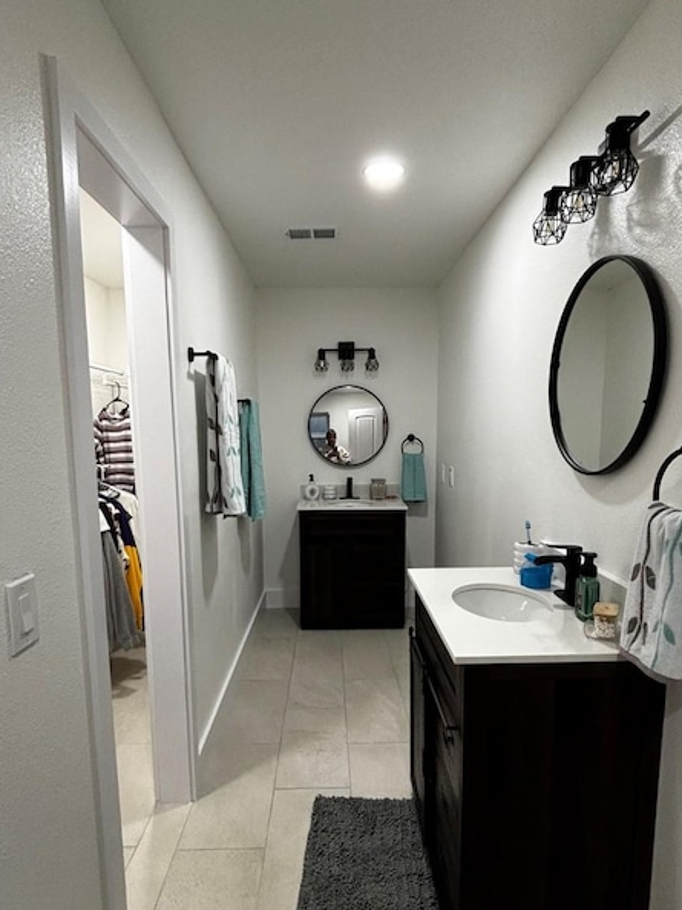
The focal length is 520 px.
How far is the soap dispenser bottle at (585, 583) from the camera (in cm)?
152.9
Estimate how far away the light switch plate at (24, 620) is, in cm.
94.4
